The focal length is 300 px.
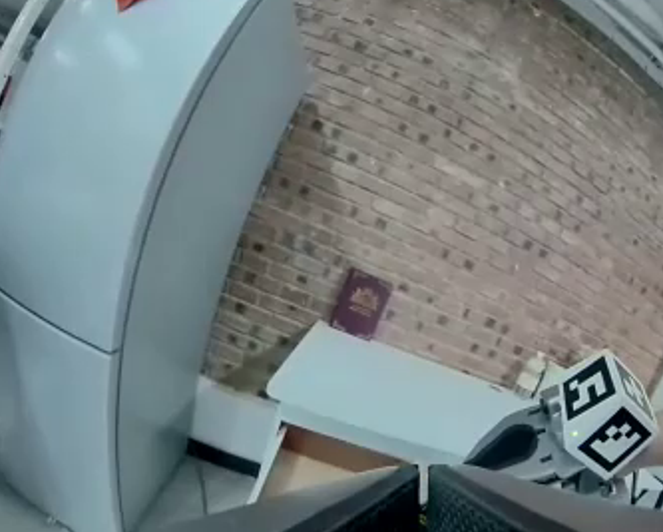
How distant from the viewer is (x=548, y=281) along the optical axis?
1018 millimetres

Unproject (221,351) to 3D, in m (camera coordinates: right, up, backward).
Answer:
(-0.426, -0.312, -1.137)

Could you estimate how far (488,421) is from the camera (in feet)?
2.194

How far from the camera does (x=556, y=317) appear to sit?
1.018 meters

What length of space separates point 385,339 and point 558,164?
3.310 feet

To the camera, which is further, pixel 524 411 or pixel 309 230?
pixel 309 230

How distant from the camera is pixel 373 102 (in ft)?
3.459

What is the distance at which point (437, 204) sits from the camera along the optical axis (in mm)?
1048

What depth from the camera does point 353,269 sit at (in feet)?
3.452

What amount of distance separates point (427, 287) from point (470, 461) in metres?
0.847

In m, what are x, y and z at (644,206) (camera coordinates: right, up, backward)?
(1.427, 0.365, -0.955)

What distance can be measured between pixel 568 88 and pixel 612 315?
1.062 meters

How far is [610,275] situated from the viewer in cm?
98.6

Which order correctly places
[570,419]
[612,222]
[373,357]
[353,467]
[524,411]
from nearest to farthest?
[570,419], [524,411], [353,467], [373,357], [612,222]

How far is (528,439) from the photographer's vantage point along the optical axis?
0.230m

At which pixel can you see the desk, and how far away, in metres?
(381, 385), 0.714 metres

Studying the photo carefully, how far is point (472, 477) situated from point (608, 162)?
5.108ft

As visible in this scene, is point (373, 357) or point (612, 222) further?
point (612, 222)
